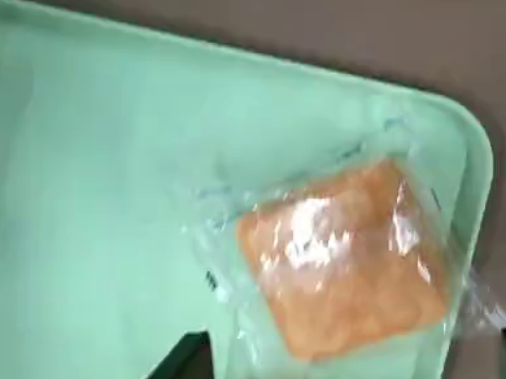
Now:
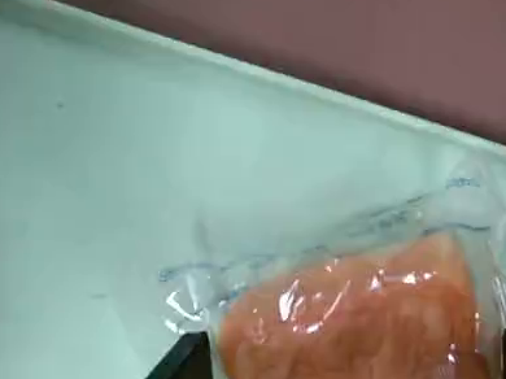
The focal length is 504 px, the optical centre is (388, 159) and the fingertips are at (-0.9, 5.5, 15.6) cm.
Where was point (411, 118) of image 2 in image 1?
[347, 75]
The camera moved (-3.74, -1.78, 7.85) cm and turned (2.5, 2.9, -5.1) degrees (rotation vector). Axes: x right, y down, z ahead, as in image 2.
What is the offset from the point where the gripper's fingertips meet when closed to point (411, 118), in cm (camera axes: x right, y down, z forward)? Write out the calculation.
Same point in image 1: (347, 75)
Lens distortion: small
Corrected for the turn = (347, 75) rotated by (-2.5, -2.9, 5.1) degrees = (328, 93)
Parallax in x = 328 - 411 = -83 px
Pixels from centre = 328 - 388 = -60 px
Depth = (focal length · move right - pixels from centre · move ahead) / parallax = (504 · (-3.74) - (-60) · 7.85) / (-83) = (-1884.96 - (-471)) / (-83) = -1413.96 / (-83) = 17.0 cm
Right of the camera = (x - centre x) · depth / focal length = (411 - 388) · 17.0 / 504 = 0.8 cm
Down from the camera = (y - centre y) · depth / focal length = (118 - 159) · 17.0 / 504 = -1.4 cm
From the fingertips = (right, down, depth) - fingertips = (0.8, -1.4, 17.0) - (-0.9, 5.5, 15.6) = (1.7, -6.9, 1.4) cm
Would the fingertips close on that exact spot? no
